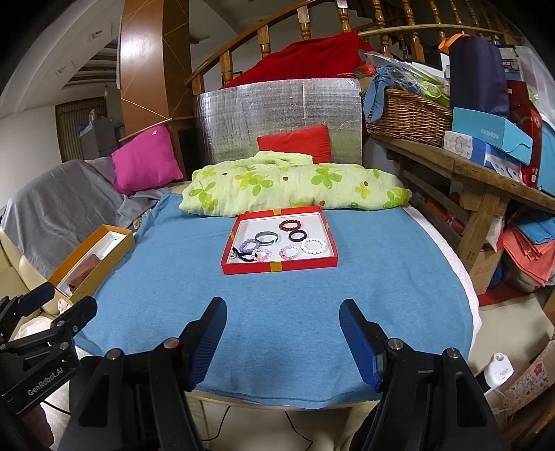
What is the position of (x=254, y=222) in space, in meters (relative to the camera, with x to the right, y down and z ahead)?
(-0.088, -0.072, 0.679)

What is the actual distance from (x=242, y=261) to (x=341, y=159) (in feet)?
3.171

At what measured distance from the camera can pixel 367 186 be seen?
680mm

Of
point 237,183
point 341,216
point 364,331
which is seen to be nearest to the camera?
point 364,331

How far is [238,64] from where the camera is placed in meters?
3.000

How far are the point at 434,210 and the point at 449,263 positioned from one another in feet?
1.986

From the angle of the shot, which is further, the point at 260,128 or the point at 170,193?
the point at 260,128

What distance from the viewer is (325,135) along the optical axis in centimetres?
109.1

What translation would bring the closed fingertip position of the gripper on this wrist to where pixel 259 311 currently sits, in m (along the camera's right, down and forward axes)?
(-0.044, 0.092, 0.268)

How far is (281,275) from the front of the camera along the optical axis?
0.466m

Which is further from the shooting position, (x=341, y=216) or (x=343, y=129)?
(x=343, y=129)

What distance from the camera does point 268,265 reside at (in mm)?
470

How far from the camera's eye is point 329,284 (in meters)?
0.430

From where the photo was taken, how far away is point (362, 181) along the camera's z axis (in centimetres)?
68.1

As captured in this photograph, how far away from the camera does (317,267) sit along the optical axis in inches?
18.63

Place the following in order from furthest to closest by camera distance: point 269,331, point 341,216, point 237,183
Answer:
point 237,183, point 341,216, point 269,331

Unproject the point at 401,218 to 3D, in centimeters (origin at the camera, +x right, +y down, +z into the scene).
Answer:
(40.6, -8.7, 63.6)

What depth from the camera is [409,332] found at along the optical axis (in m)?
0.320

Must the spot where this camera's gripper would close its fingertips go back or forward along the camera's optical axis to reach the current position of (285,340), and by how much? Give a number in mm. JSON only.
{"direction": "forward", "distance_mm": 218}

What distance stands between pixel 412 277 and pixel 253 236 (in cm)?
43.6

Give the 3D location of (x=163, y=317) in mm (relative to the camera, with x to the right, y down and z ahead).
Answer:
(-259, 160, 400)

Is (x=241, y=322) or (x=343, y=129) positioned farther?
(x=343, y=129)

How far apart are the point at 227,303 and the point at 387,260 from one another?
38.5 centimetres

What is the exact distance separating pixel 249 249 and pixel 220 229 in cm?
19.1

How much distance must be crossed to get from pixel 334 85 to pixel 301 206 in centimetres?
83.3

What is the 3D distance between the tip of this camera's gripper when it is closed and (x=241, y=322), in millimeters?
285

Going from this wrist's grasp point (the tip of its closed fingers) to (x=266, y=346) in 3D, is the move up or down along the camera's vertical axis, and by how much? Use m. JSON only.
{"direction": "down", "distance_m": 0.142}
